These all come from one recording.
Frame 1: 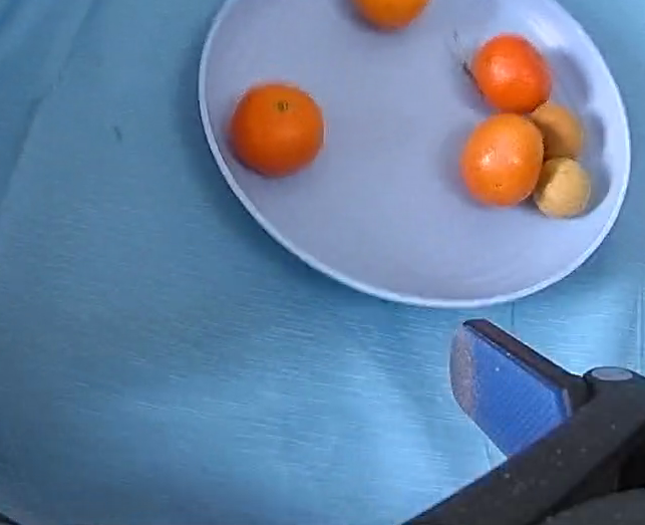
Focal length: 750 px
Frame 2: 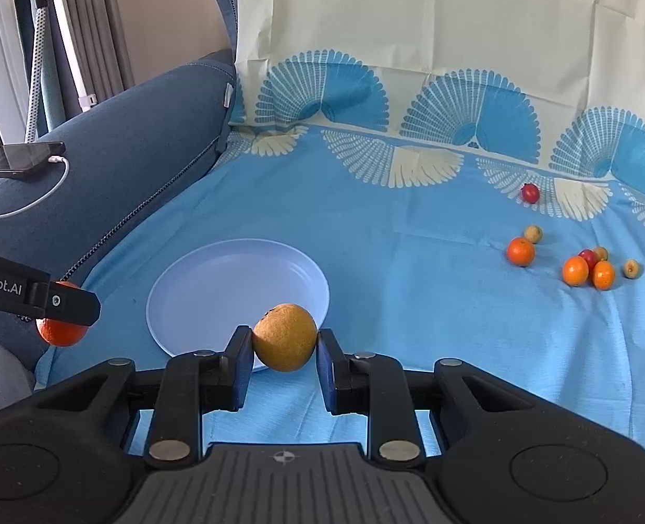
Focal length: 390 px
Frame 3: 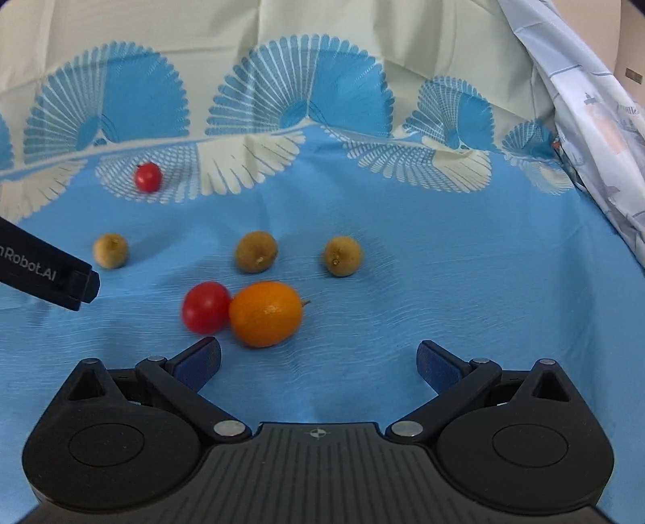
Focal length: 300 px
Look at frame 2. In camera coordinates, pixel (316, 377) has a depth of 35.5 centimetres.
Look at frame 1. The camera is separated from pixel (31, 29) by 32.3 centimetres.
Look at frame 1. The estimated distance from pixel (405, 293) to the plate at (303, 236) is 4.6 centimetres.
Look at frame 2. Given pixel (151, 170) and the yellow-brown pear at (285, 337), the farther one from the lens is pixel (151, 170).
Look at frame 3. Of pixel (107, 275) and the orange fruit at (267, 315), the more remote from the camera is pixel (107, 275).
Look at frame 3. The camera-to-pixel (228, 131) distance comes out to 35.0 centimetres.
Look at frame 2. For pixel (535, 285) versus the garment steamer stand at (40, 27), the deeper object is the garment steamer stand at (40, 27).
